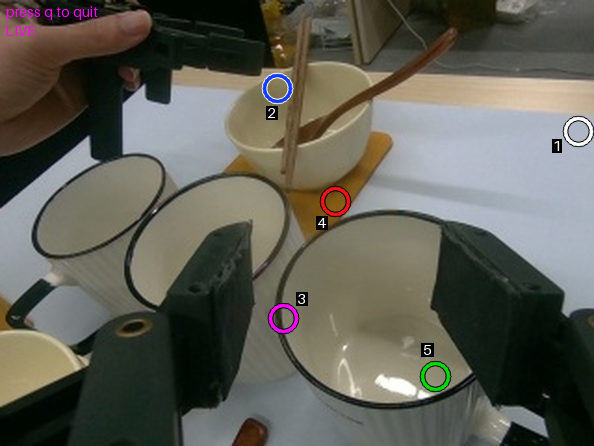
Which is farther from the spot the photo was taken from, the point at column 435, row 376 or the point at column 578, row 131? the point at column 578, row 131
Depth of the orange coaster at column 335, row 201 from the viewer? approx. 32.6 cm
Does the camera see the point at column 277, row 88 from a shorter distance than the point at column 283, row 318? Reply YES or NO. NO
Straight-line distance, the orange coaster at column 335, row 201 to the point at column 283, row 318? approx. 17.6 cm
